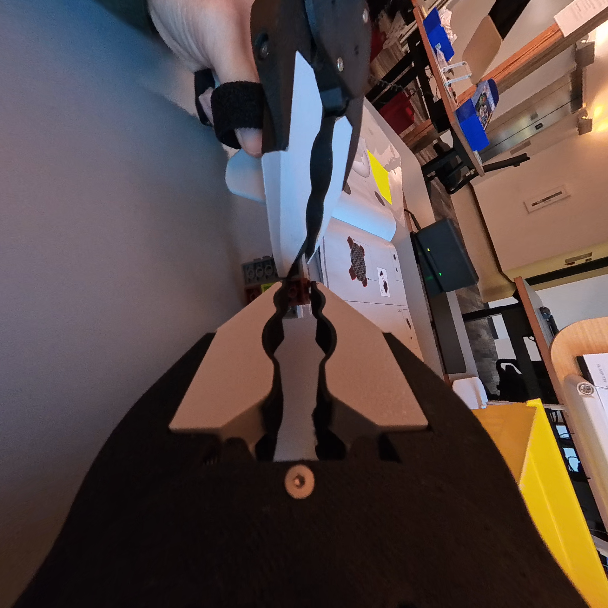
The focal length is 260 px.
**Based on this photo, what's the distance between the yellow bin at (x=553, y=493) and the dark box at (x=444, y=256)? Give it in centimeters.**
34.4 centimetres

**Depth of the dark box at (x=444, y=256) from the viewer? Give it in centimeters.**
45.9 centimetres

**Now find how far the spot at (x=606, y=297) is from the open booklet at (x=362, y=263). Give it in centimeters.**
452.0 centimetres

